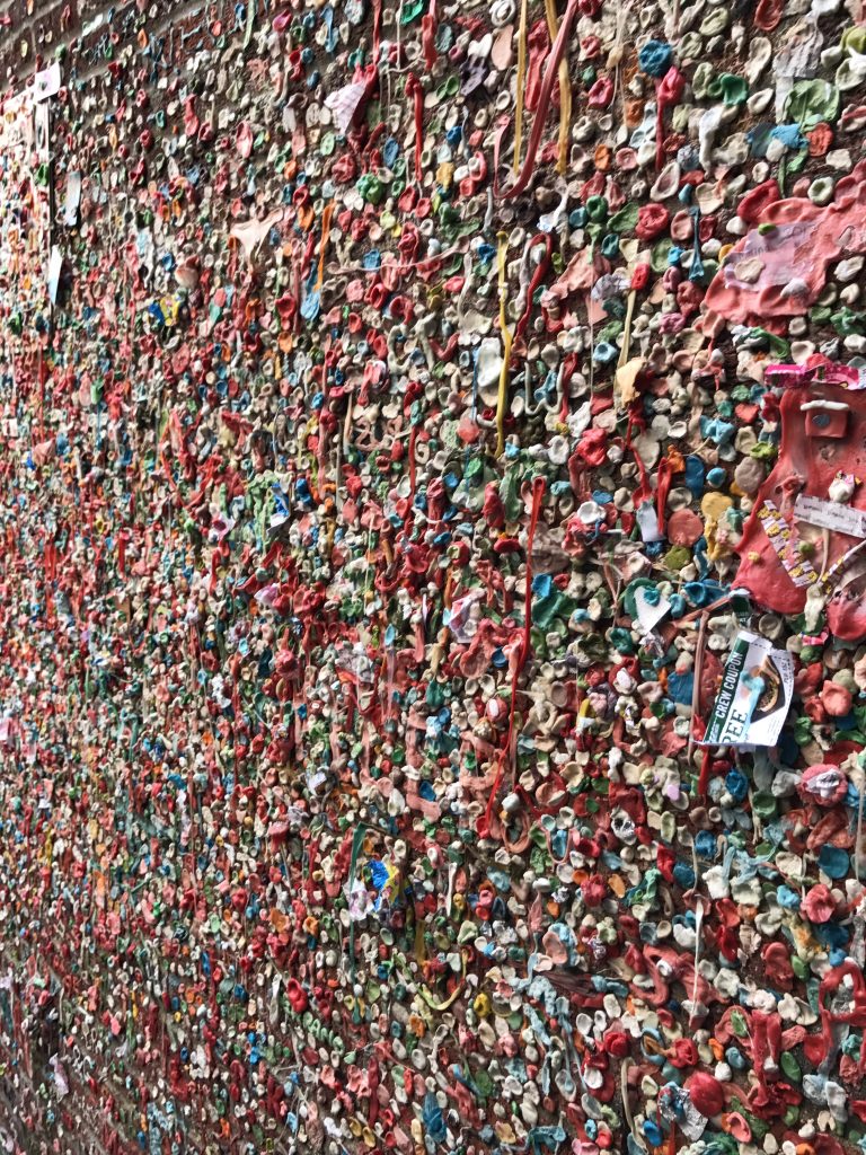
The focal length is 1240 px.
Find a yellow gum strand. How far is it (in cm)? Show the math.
Position in the image: (506, 350)
Edge pixels: (498, 456), (503, 232)
Span in pixels = sqrt((503 - 498)^2 + (456 - 232)^2) = 224 px
True span: about 17.7 cm
Distance = focal length * true span / span in pixels = 1240 * 17.7 / 224 = 98.0 cm
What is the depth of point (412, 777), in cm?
109.1
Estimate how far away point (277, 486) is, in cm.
121.9
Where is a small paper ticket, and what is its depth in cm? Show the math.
Position in the image: (785, 545)
Edge pixels: (762, 505), (809, 584)
Span in pixels = sqrt((809 - 762)^2 + (584 - 505)^2) = 92 px
True span: about 6.1 cm
Distance = focal length * true span / span in pixels = 1240 * 6.1 / 92 = 82.2 cm
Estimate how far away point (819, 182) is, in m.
0.803
